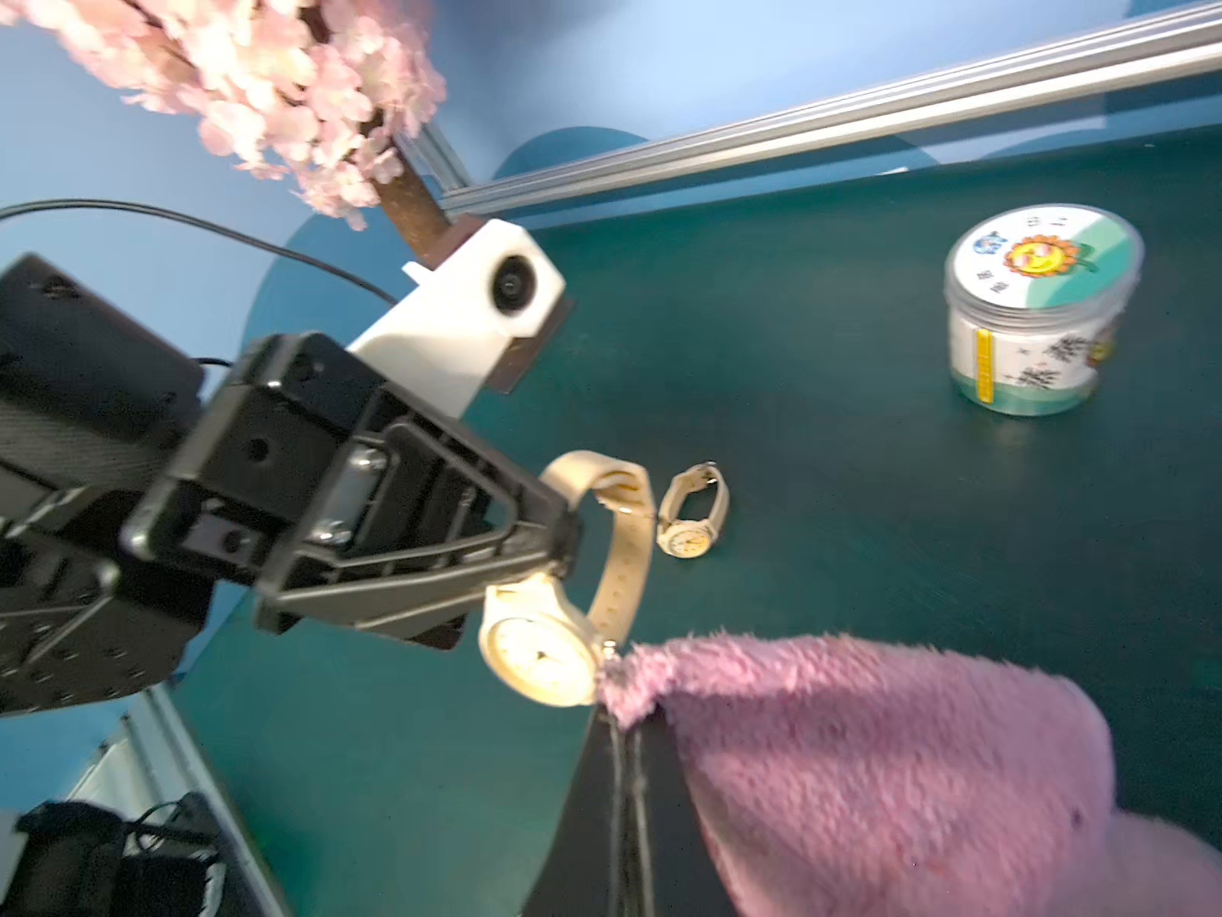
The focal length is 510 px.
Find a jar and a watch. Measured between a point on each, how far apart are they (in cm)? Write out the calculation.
Jar: pixel (1046, 265), depth ≈ 28.5 cm
Watch: pixel (685, 536), depth ≈ 36.7 cm
Gap across the image ≈ 24.5 cm
Depth gap = 36.7 − 28.5 = 8.2 cm
Total distance = √(gap across the image² + depth gap²) = √(24.5² + 8.2²) = 25.8 cm
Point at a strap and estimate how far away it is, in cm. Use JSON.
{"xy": [583, 472], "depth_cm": 13.6}
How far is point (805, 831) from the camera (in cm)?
9.7
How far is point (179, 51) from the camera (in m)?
0.41
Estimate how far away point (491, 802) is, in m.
0.34
